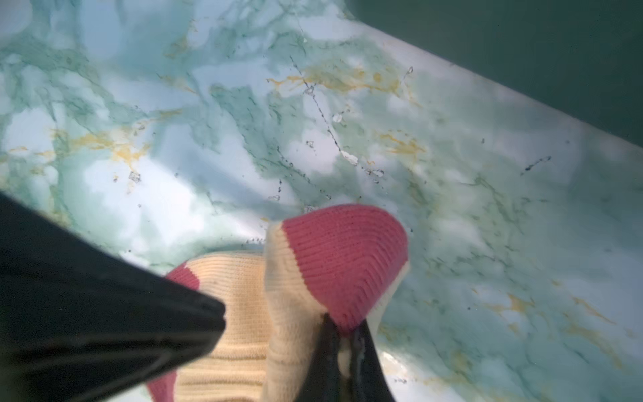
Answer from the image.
How far away from the viewer does pixel 158,255 sit? Answer in a sentence. Measured from the camera, pixel 158,255 is 14.0 cm away.
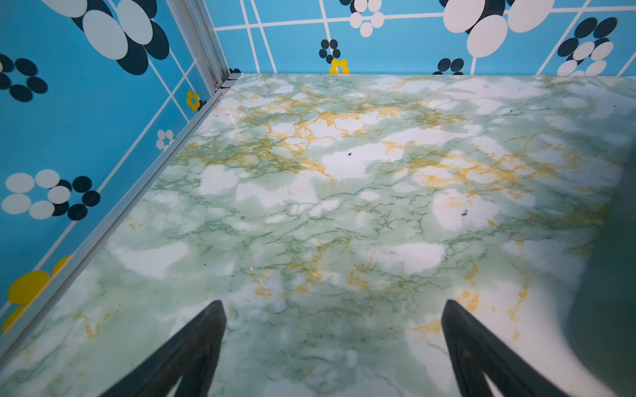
How far away from the viewer does pixel 248,273 sit? Answer in a sentence. Measured from the camera, pixel 248,273 is 17.8 cm away.
